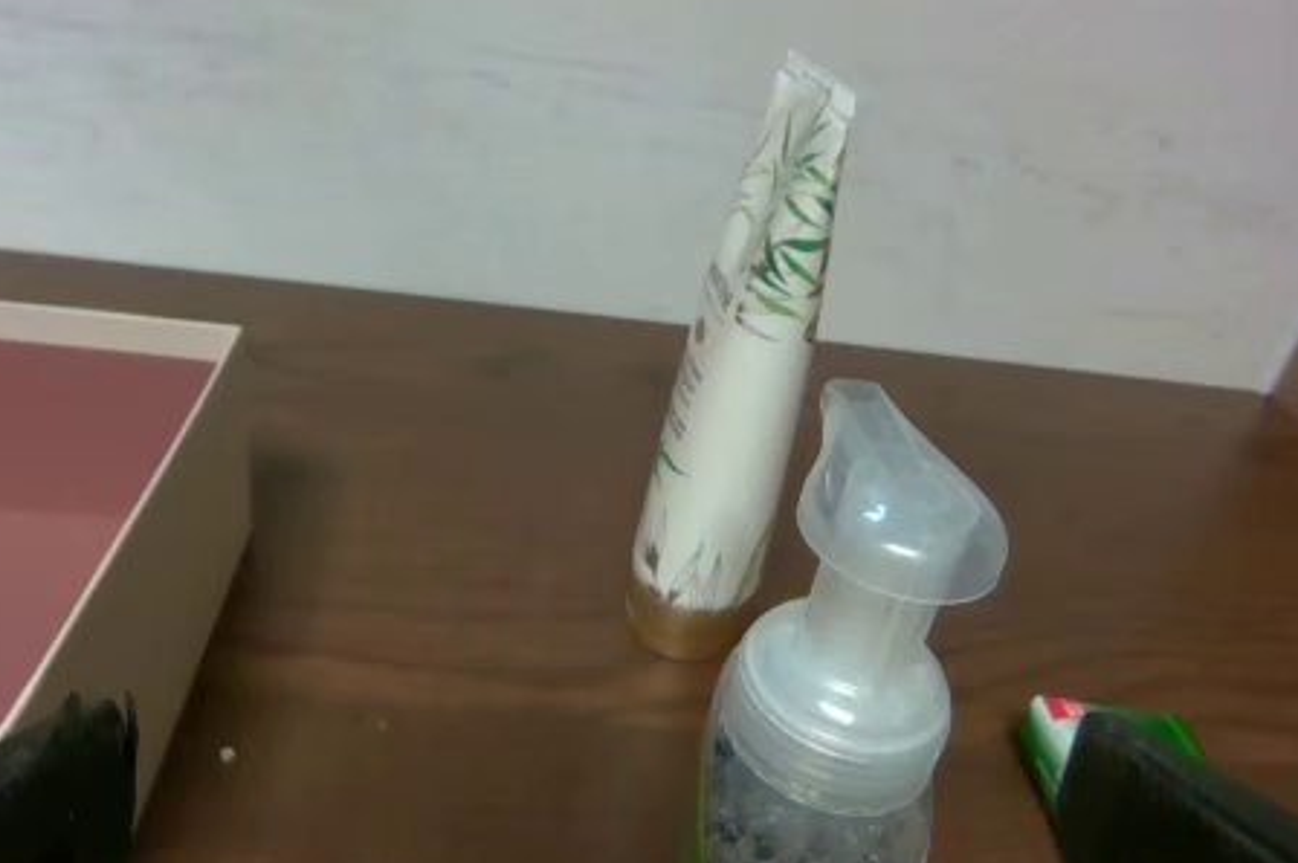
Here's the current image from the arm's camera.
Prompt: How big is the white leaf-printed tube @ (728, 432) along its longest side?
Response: About 207 mm

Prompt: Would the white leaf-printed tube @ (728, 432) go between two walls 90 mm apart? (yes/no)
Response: Yes

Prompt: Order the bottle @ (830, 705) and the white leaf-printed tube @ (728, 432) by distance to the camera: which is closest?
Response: The bottle

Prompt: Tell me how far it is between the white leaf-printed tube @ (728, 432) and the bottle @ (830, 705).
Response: About 146 mm

